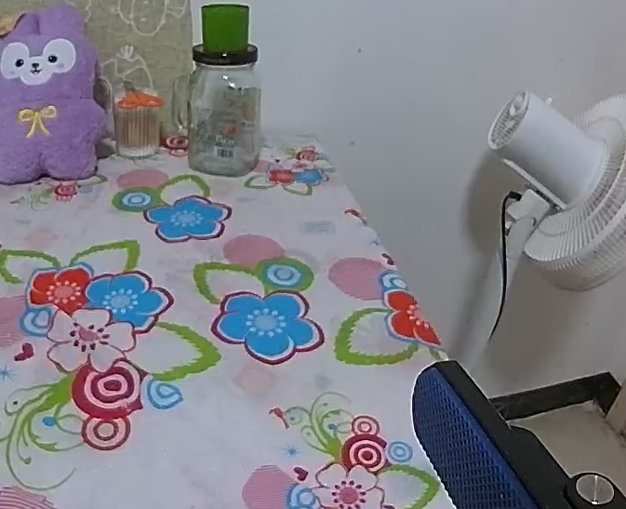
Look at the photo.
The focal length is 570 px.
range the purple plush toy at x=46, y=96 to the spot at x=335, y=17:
389 mm
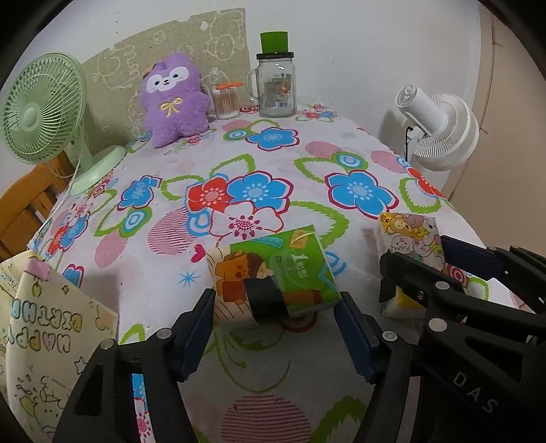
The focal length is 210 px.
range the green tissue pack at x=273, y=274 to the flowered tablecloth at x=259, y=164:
184 mm
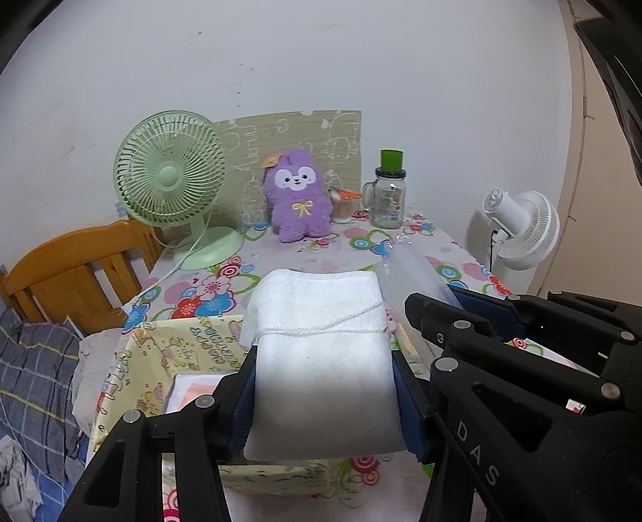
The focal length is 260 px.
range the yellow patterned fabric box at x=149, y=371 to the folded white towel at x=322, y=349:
241 mm
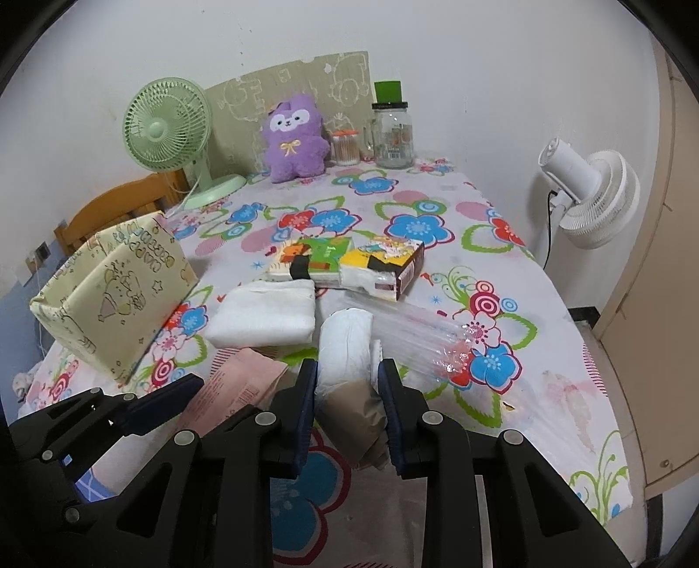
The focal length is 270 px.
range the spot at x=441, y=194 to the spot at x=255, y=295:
322 mm
